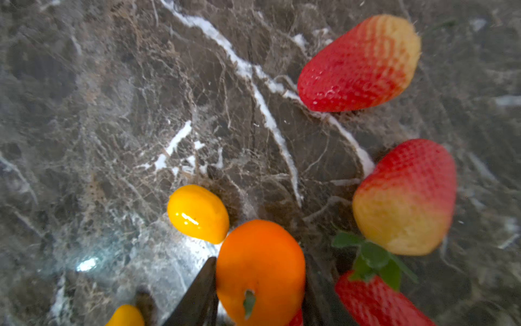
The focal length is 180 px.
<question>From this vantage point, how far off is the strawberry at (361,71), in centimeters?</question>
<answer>8.9 centimeters</answer>
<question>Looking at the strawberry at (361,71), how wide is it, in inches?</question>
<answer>1.5 inches</answer>
